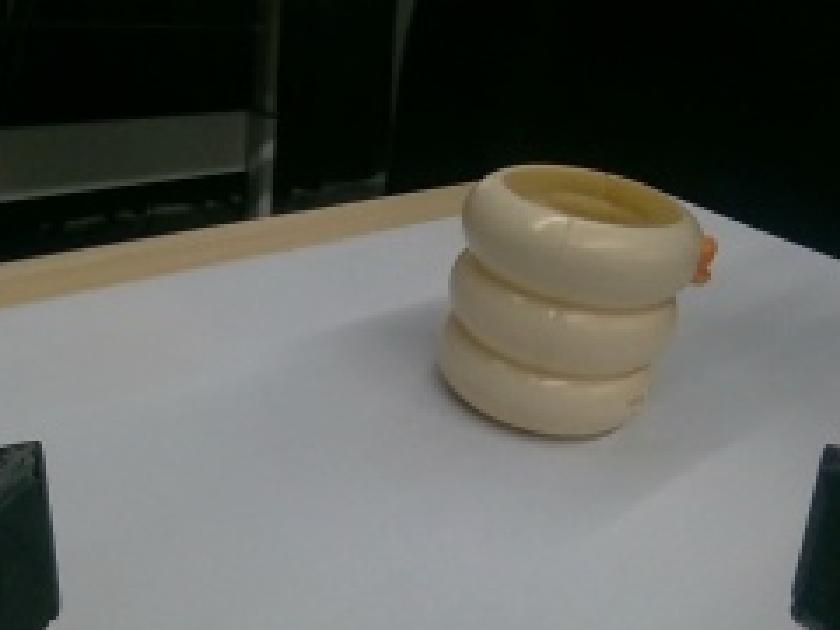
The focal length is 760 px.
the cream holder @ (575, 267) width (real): 9.6 cm.
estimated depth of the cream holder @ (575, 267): 29.6 cm.
